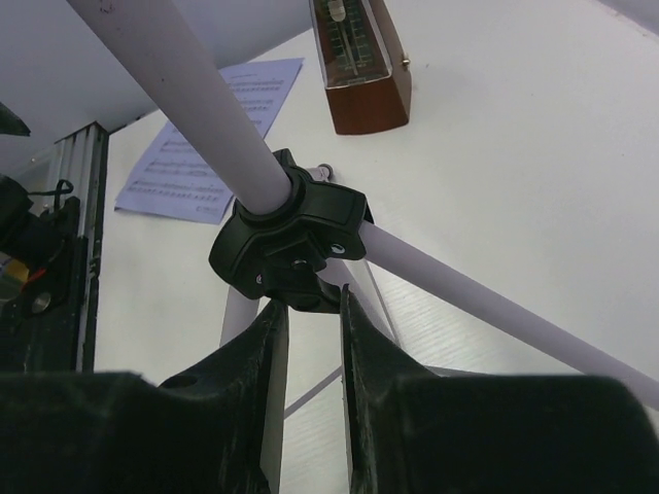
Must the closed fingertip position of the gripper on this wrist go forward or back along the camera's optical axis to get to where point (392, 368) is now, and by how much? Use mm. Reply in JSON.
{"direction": "back", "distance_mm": 68}

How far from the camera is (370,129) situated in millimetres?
486

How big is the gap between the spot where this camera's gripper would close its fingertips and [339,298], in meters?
0.010

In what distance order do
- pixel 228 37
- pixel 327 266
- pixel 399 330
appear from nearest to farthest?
pixel 327 266, pixel 399 330, pixel 228 37

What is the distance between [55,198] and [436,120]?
0.573 meters

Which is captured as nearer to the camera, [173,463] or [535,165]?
[173,463]

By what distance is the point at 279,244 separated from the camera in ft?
0.483

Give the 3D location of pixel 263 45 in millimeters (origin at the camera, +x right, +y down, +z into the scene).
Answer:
(-123, -362, 715)

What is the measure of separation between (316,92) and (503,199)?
31.4 centimetres

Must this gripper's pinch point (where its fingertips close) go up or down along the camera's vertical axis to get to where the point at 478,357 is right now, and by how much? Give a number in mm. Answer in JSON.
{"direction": "down", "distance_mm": 68}

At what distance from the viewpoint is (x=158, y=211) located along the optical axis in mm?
548

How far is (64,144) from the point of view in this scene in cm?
73.9

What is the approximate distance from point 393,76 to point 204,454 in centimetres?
45.9

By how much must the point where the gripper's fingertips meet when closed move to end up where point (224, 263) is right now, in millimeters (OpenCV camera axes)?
(-34, -14, 1)

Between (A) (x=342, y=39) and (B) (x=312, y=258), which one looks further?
(A) (x=342, y=39)

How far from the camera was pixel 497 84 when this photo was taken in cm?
46.6

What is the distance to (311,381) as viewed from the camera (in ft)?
0.236

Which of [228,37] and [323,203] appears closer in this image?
[323,203]

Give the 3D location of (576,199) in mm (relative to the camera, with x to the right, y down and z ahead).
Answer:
(222, -46, 365)

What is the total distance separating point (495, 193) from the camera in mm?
395

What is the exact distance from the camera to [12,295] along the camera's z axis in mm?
563

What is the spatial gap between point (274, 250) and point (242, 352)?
61 mm

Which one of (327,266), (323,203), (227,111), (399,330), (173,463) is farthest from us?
(399,330)

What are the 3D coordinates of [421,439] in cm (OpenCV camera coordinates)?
(0.7, 1.5, 3.1)

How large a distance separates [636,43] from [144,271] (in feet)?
2.031

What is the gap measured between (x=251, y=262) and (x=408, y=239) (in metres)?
0.274

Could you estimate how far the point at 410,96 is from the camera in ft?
1.639
